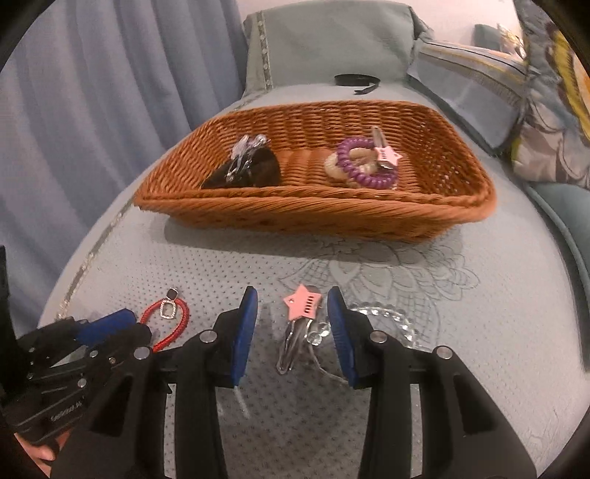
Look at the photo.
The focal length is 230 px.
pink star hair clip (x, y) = <301, 321>
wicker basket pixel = <313, 206>
